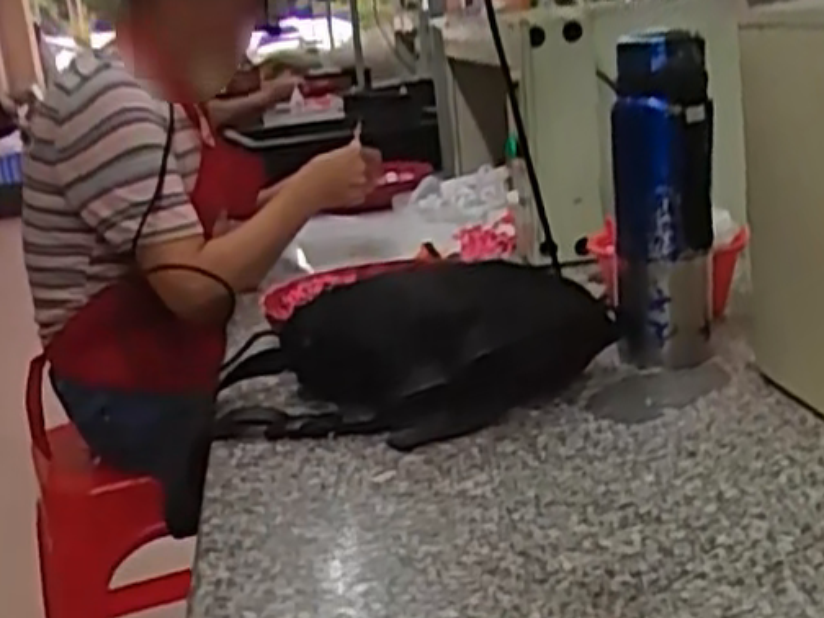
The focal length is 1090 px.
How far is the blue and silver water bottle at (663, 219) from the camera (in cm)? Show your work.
Endpoints: (660, 29), (660, 367)
Actual span ≈ 27.0 cm
Span in the image = 367 - 29 = 338 px
Distance from the camera = focal length · actual span / span in the image = 1090 · 27.0 / 338 = 87.1 cm
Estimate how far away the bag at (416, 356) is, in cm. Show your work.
Endpoints: (214, 438), (608, 307)
Actual span ≈ 33.0 cm
Span in the image = √((608 - 214)² + (438 - 307)²) = 415 px
Distance from the camera = focal length · actual span / span in the image = 1090 · 33.0 / 415 = 86.7 cm
